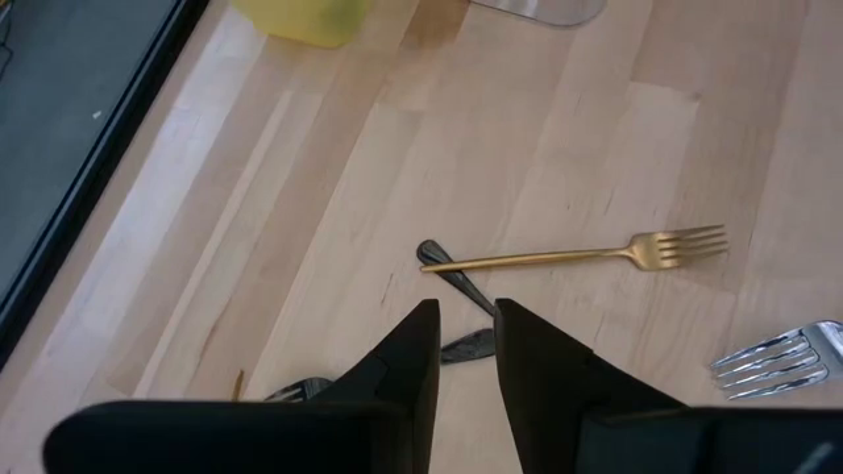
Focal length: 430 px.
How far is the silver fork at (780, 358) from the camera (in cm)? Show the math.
Actual span: about 2.6 cm
Endpoints: (774, 337), (788, 388)
Apparent span = sqrt((788 - 774)^2 + (388 - 337)^2) = 53 px
Depth = focal length * actual span / apparent span = 430 * 2.6 / 53 = 21.1 cm
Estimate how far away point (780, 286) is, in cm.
24.5
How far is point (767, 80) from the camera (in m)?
0.280
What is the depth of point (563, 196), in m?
0.293
